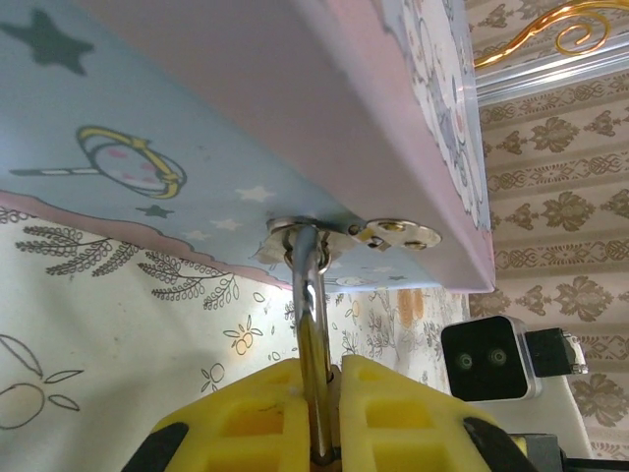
I need the actual distance from the surface at (488, 48) to the surface at (133, 352), not the on-screen one.
a) 73 centimeters
b) 51 centimeters
a)
I need the actual distance from the surface at (187, 336) to the surface at (573, 208), not the on-screen one.
a) 68 centimeters
b) 133 centimeters
a)
I need the actual distance from the surface at (194, 416) to the surface at (40, 225), not the on-screen one.
a) 5 centimeters
b) 2 centimeters
c) 7 centimeters
d) 3 centimeters
a)
Verify: the surface at (133, 352) has smaller depth from the camera than the surface at (488, 48).
a) No
b) Yes
b)
am i right that the surface at (187, 336) is further from camera than the surface at (40, 225)
a) No
b) Yes
b)
What is the distance between the camera and the surface at (32, 238)?
a) 8 centimeters
b) 2 centimeters
c) 4 centimeters
d) 14 centimeters
a)
Find the depth of the surface at (573, 208).
a) 106 centimeters
b) 61 centimeters
b)
distance from camera to the surface at (194, 416)?
a) 7 centimeters
b) 3 centimeters
c) 11 centimeters
d) 4 centimeters
a)
